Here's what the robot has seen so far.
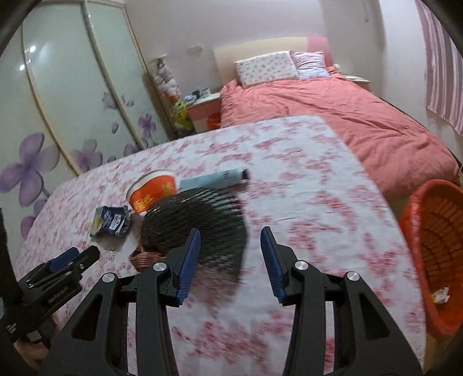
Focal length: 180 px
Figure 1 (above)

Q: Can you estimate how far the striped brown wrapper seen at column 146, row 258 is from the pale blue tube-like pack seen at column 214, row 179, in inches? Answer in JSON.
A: {"value_in": 6}
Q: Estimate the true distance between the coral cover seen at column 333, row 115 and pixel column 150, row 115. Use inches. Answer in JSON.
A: {"value_in": 73}
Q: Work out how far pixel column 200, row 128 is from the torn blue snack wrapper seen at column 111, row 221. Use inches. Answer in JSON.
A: {"value_in": 77}
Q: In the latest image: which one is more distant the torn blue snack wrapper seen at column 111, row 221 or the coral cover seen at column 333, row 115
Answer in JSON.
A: {"value": "coral cover"}
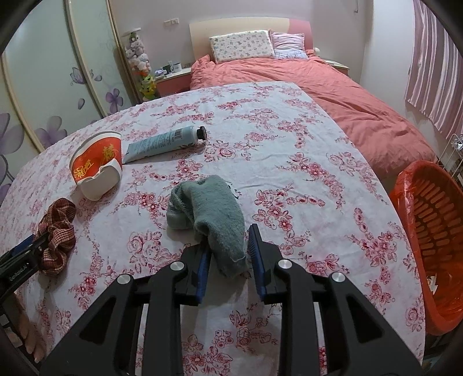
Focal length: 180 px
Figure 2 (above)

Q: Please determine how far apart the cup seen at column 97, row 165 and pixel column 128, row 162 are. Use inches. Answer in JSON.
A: {"value_in": 2}
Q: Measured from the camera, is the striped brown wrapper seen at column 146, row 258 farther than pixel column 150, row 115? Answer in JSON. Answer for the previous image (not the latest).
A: {"value": false}
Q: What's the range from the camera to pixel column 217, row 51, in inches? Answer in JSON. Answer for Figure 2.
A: {"value_in": 57}
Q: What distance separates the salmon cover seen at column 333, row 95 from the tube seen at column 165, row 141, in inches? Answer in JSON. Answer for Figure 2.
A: {"value_in": 43}
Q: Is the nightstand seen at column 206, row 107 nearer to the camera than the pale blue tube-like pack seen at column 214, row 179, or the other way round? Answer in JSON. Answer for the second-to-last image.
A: {"value": "pale blue tube-like pack"}
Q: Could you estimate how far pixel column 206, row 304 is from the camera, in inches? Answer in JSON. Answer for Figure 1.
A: {"value_in": 6}
